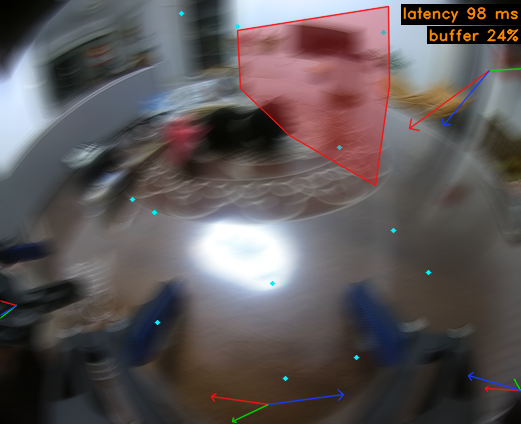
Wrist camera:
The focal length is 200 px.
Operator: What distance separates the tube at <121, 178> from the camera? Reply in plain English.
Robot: 16.3 centimetres from the camera.
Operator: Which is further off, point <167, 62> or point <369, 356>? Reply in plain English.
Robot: Point <167, 62>, it's more distant.
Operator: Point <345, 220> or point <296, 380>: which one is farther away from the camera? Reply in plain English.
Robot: Point <345, 220>.
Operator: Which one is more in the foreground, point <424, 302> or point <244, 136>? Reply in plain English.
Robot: Point <424, 302> is nearer.
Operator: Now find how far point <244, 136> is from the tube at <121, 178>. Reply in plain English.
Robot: About 13.8 centimetres.
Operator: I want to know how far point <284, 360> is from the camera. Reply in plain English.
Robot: Estimated at 9.1 centimetres.
